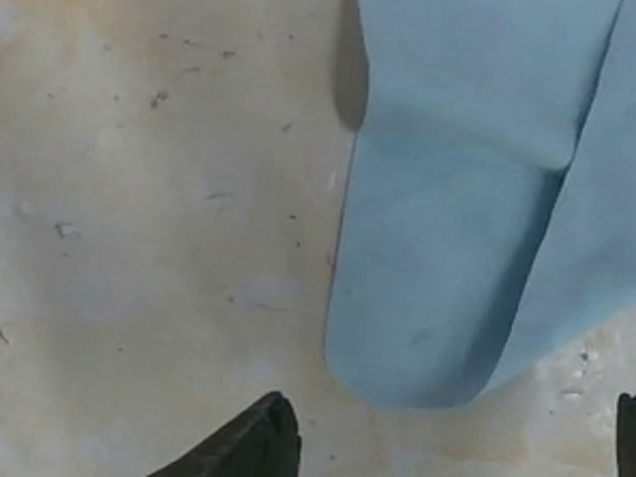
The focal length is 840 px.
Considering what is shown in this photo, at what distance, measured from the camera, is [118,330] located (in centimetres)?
16.0

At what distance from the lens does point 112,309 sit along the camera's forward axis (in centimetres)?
16.0

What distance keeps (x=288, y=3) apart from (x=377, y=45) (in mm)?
18

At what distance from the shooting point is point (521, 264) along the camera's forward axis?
16.5 centimetres

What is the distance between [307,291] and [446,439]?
0.042 meters

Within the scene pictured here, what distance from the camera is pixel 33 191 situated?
0.157m

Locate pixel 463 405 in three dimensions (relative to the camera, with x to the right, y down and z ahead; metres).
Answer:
(0.030, 0.034, 0.167)

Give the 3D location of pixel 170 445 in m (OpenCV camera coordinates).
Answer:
(-0.028, 0.040, 0.163)

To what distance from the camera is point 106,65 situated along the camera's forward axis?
0.156 m

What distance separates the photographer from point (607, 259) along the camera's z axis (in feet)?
0.540

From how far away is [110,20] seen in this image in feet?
0.508

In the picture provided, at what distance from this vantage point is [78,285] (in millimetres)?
159

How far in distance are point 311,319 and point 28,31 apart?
0.229 ft

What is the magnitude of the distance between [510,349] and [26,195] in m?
0.094

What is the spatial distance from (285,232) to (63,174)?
40mm

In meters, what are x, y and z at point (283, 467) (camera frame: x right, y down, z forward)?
(-0.006, 0.038, 0.138)

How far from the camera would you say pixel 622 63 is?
16.1 cm

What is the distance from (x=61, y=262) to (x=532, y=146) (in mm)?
90
